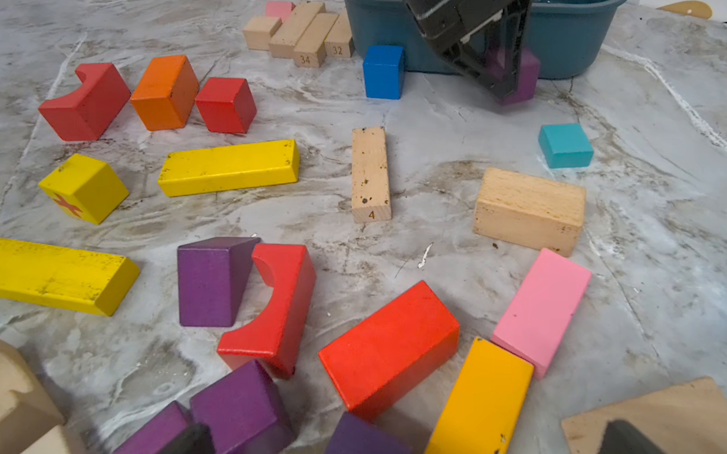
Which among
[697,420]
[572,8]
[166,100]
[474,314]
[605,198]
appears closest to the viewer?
[697,420]

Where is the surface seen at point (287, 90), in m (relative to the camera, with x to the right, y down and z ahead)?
(-0.065, -0.114, 0.362)

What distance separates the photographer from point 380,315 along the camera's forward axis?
18.6 cm

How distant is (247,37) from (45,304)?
0.273 m

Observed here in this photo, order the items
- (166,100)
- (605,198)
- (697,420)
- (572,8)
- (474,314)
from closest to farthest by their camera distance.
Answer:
1. (697,420)
2. (474,314)
3. (605,198)
4. (572,8)
5. (166,100)

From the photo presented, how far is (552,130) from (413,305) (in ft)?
0.566

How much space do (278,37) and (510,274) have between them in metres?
0.307

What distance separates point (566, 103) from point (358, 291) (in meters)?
0.229

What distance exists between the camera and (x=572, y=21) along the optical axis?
10.90 inches

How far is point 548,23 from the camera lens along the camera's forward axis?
281 millimetres

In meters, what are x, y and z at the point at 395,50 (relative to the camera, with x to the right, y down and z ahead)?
(0.028, -0.136, 0.323)

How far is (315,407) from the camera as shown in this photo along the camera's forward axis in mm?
195

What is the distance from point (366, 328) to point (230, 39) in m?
0.363

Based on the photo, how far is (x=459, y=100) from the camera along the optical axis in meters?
0.325

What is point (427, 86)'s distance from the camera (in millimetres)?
343

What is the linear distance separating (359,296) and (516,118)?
0.614 ft

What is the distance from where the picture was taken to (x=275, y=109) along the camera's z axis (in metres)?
0.345

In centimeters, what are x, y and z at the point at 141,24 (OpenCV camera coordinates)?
(-24.3, -21.1, 46.9)

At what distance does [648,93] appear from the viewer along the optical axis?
306 mm

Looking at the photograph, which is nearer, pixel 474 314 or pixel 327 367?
pixel 327 367

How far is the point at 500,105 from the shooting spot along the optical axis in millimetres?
303

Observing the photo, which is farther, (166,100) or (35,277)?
(166,100)

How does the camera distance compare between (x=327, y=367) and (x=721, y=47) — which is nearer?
(x=327, y=367)
